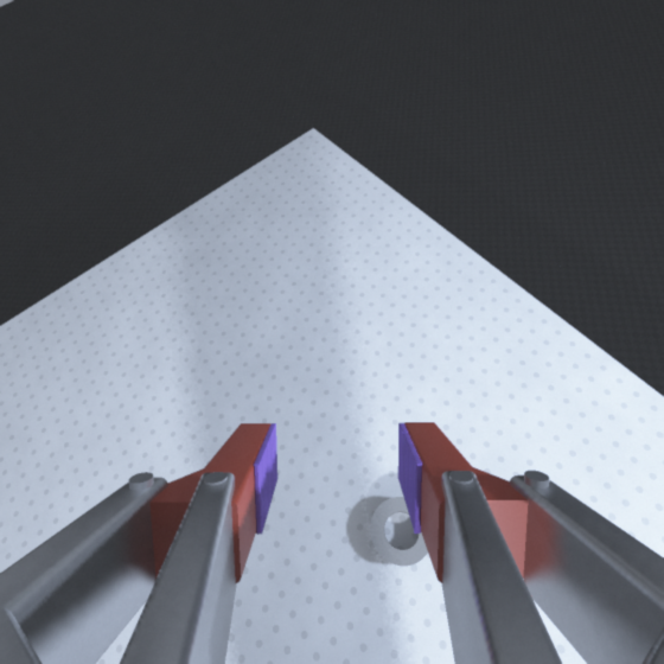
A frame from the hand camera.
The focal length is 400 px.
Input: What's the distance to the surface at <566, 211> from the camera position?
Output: Approx. 1.39 meters.
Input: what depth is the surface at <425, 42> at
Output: Approx. 1.98 meters.
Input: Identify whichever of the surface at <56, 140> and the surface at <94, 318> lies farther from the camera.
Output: The surface at <56, 140>.
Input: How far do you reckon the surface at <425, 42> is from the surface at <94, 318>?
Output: Approx. 2.16 meters.
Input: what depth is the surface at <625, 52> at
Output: Approx. 1.72 meters.
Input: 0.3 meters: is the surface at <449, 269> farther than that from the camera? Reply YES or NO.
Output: YES.
